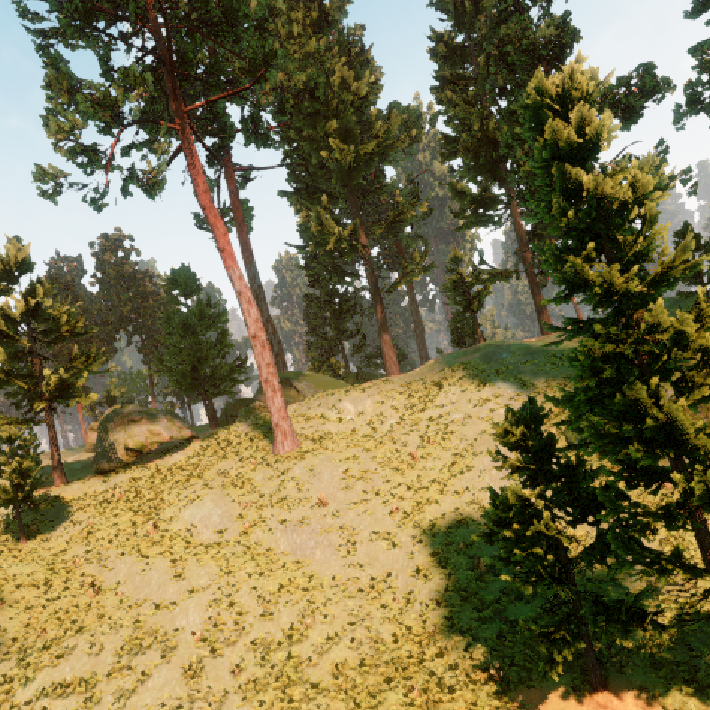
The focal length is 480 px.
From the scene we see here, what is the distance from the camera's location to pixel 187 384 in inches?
1665

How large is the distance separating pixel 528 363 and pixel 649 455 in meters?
26.2

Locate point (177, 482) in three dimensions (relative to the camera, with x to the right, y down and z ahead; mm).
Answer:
(-10989, 7891, 28370)

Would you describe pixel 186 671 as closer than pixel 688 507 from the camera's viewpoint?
No

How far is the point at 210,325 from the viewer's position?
53.1 metres

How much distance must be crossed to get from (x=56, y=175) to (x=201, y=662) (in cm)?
2463

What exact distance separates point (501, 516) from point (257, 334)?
64.9ft

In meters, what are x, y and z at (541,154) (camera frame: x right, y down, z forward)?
(4.42, -4.73, 12.07)

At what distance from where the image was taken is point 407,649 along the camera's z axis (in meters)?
17.1

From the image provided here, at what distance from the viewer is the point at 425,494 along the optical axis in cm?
2501

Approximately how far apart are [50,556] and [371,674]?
54.8 feet

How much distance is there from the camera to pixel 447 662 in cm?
1620

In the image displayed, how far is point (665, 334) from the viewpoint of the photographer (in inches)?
477

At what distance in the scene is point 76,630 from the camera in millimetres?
16895

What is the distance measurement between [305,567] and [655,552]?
14.2 meters

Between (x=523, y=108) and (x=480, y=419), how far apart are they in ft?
66.0

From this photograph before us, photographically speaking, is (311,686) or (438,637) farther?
(438,637)

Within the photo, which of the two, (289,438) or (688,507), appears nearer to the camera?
(688,507)

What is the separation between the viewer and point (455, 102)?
48.4 m

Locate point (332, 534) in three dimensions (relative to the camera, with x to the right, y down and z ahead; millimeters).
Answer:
(-1140, 8823, 22771)

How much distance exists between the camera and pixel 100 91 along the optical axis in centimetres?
2712

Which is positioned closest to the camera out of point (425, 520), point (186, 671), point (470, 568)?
point (186, 671)

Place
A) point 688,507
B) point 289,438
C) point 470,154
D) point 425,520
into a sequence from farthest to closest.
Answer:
point 470,154 → point 289,438 → point 425,520 → point 688,507
